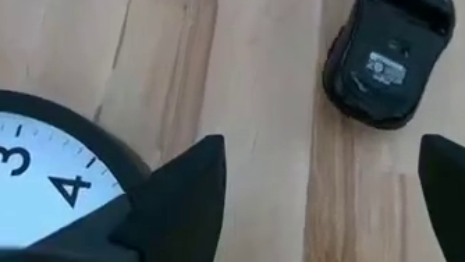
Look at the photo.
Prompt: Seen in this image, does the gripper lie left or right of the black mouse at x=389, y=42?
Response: Left.

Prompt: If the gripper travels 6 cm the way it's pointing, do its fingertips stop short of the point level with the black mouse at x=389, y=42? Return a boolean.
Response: True

